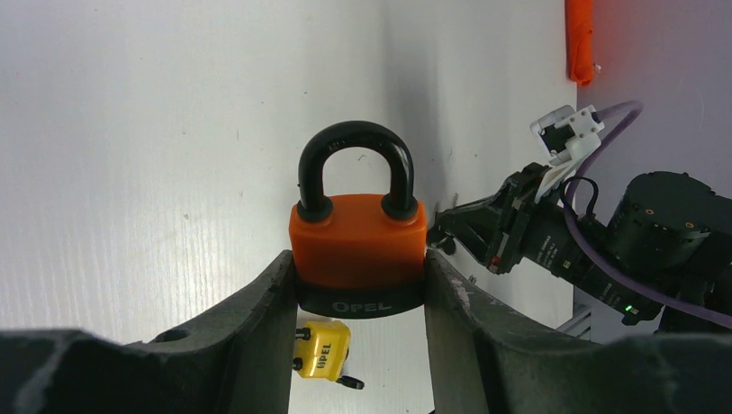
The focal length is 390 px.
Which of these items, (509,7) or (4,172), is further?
(509,7)

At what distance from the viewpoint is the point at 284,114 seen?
0.320 m

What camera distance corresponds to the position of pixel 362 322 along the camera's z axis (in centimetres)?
38.5

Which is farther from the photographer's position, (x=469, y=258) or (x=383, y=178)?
(x=469, y=258)

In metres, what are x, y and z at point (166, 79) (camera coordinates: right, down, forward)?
(-0.134, -0.086, 0.260)

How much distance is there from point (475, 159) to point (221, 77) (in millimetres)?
328

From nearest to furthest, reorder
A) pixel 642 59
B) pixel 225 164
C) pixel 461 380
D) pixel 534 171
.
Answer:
pixel 461 380
pixel 225 164
pixel 534 171
pixel 642 59

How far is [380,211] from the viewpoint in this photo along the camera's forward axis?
0.413 ft

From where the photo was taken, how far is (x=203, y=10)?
0.273 m

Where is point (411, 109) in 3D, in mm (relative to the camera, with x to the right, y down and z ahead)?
(48, -104, 414)

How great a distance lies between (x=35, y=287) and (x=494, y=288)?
49.6 centimetres

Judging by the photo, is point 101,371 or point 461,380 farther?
point 461,380

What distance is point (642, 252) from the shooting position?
26.7 centimetres

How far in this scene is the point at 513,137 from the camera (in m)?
0.554

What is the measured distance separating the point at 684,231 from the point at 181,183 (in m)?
0.332

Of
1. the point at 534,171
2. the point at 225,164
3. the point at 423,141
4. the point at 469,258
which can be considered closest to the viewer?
the point at 225,164

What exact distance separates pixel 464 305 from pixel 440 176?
0.372 meters

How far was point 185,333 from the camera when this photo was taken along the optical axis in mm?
74

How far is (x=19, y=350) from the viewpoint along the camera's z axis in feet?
0.107

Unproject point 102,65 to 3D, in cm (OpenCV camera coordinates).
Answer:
(-16.2, -8.7, 23.7)

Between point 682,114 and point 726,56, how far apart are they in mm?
98

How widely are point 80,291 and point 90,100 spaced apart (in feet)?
0.382

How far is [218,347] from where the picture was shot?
0.062 meters
